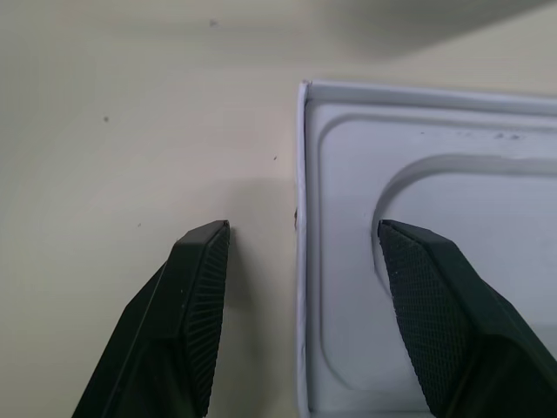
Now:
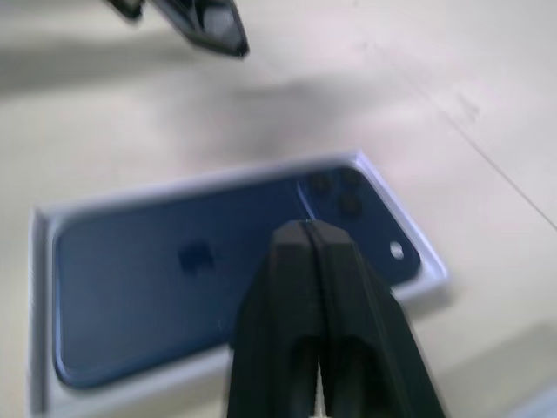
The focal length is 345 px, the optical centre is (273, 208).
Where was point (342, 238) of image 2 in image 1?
on the gripper
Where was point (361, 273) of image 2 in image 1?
on the gripper
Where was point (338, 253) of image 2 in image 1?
on the gripper
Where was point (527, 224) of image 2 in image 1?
out of view
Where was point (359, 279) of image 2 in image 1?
on the gripper
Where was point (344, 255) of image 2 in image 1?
on the gripper
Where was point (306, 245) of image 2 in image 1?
on the gripper
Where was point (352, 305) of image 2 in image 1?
on the gripper
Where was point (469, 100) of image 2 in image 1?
out of view
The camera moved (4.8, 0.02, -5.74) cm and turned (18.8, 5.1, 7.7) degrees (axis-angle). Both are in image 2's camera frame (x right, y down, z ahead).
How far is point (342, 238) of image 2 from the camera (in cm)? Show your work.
Same point in image 1: it moves with the camera, so can't triangulate
Estimated depth ≈ 7.7 cm
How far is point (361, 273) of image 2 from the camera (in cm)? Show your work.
Same point in image 1: it moves with the camera, so can't triangulate
Estimated depth ≈ 6.8 cm
